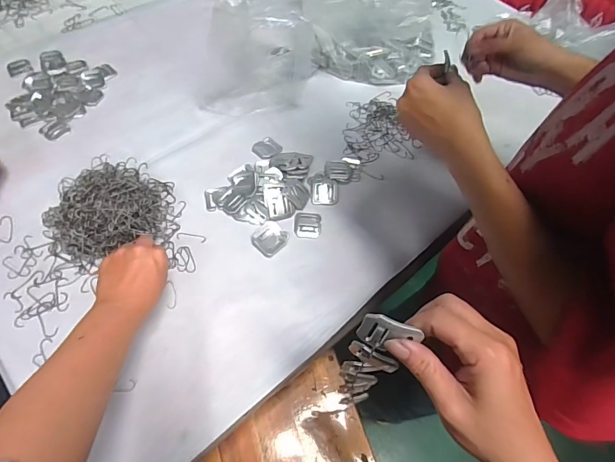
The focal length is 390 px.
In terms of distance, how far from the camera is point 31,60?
2.407ft

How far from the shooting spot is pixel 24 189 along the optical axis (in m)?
0.590

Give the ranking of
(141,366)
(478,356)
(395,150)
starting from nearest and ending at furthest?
1. (478,356)
2. (141,366)
3. (395,150)

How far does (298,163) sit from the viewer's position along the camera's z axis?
0.630 m

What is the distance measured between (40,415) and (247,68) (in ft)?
2.083

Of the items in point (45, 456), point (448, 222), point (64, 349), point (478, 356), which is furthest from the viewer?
point (448, 222)

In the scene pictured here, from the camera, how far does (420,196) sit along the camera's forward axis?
64.1cm

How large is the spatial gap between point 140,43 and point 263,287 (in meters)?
0.584

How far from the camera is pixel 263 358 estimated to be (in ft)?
1.626

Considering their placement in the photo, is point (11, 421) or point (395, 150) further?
point (395, 150)

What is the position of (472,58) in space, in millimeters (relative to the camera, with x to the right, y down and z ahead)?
(208, -217, 491)

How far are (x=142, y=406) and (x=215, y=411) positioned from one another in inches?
3.24

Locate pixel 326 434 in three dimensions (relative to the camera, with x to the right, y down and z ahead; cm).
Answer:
(2.9, 31.3, 60.9)

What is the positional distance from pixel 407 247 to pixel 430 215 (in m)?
0.072

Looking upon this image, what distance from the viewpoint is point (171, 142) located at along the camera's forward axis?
0.661 metres

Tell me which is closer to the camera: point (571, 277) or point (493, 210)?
point (571, 277)

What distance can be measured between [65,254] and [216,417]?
0.302m

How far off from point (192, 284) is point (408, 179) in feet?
1.265

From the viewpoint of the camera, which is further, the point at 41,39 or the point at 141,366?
the point at 41,39

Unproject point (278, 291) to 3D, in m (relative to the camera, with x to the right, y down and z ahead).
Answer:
(-0.039, 0.083, 0.540)

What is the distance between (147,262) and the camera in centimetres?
45.1

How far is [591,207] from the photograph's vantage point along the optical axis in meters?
0.270

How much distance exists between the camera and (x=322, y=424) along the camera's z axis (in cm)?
61.4
